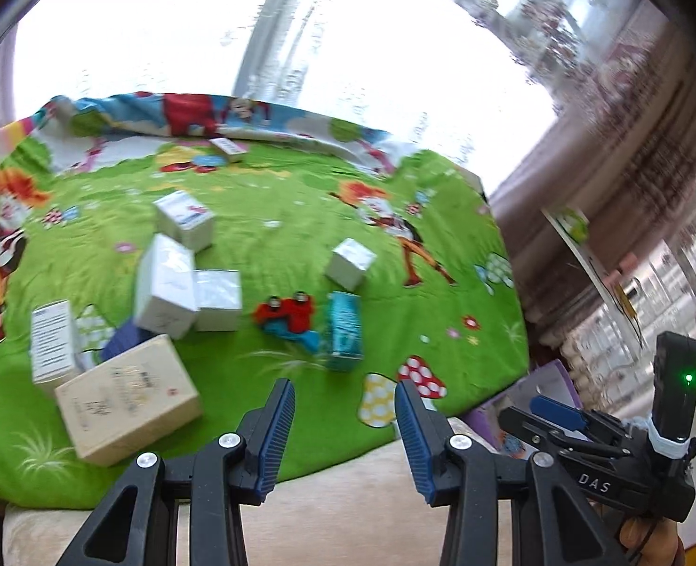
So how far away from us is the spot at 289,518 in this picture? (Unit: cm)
13.4 centimeters.

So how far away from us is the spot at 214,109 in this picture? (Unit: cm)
45.7 centimeters.

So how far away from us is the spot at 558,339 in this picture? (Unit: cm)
141.3 centimeters.

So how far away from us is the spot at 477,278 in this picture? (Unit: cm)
44.6 centimeters.

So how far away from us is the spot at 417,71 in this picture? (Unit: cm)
59.0 centimeters.

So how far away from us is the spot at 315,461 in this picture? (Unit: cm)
19.8 centimeters.

